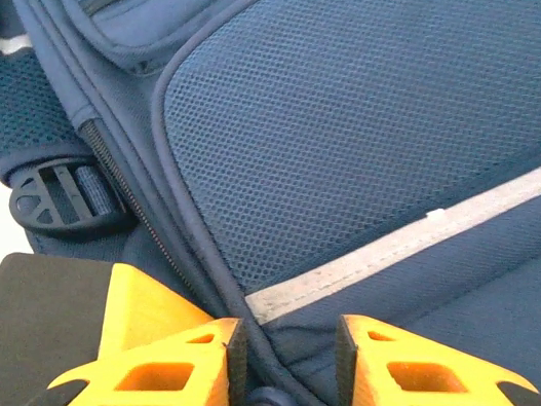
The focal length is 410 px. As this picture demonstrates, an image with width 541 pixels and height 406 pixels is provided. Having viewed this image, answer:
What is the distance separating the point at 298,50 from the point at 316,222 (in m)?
0.057

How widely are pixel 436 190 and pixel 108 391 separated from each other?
0.094m

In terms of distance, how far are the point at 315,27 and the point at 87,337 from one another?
113mm

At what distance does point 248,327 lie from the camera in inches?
4.46

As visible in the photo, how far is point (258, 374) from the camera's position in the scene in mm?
112

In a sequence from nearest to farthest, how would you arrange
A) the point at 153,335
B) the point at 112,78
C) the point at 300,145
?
the point at 153,335 < the point at 300,145 < the point at 112,78

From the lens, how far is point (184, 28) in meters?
0.158

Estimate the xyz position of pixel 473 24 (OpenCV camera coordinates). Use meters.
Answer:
(0.065, -0.057, 0.124)

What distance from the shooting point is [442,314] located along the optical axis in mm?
110

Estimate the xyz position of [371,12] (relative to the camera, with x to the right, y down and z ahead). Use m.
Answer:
(0.033, -0.063, 0.130)

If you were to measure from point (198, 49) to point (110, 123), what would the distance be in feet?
0.138

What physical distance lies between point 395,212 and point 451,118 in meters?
0.033

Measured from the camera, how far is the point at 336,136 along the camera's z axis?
0.123 m

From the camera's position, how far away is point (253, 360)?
0.112 meters

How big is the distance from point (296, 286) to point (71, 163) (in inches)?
3.66

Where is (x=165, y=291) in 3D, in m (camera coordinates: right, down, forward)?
(-0.029, 0.025, 0.116)

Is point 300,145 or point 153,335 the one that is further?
point 300,145

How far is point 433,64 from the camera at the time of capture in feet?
0.400

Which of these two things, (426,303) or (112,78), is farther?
(112,78)

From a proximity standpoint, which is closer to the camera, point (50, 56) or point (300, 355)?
point (300, 355)

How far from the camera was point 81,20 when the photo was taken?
165 mm

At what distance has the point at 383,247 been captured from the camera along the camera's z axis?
0.111 meters

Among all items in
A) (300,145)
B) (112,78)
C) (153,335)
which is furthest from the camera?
(112,78)
